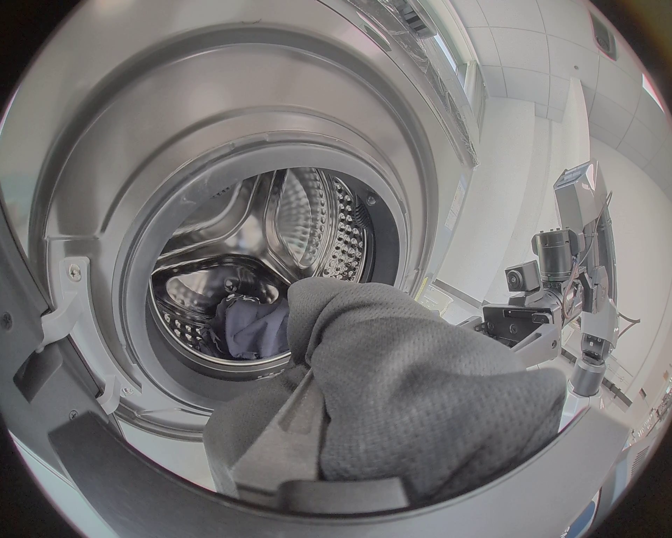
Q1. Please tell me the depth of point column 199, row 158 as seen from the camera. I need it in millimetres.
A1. 71 mm

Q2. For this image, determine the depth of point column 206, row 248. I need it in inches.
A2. 12.9 in

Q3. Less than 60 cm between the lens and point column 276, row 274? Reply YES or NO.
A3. YES

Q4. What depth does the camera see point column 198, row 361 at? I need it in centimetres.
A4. 18.0 cm

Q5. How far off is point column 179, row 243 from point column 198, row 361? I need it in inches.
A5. 9.7 in

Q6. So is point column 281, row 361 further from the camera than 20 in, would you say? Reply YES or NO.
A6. NO

